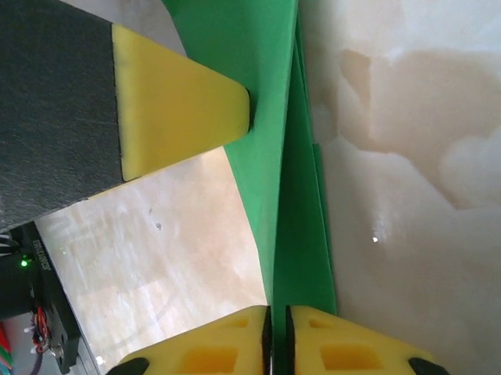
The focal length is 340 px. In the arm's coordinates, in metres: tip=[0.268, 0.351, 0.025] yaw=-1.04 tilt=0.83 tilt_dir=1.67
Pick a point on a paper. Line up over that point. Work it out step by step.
Paper: at (269, 86)
Where the gripper would land: (312, 305)
Error right in the image ≈ -0.010 m
Error up in the image ≈ 0.065 m
Image right, in the arm's axes = (cos(yaw), sin(yaw)) = (cos(-1.04), sin(-1.04)) = (0.506, -0.862)
Image up, in the arm's axes = (-sin(yaw), cos(yaw)) = (0.862, 0.506)
Move = error right × image right + error up × image up = -0.010 × (0.506, -0.862) + 0.065 × (0.862, 0.506) = (0.051, 0.042) m
Target = tip + move = (0.268, 0.351) + (0.051, 0.042) = (0.319, 0.393) m
Distance to move = √(0.051² + 0.042²) = 0.066 m
Already lined up (within 0.02 m)? 0.066 ≥ 0.02, so no
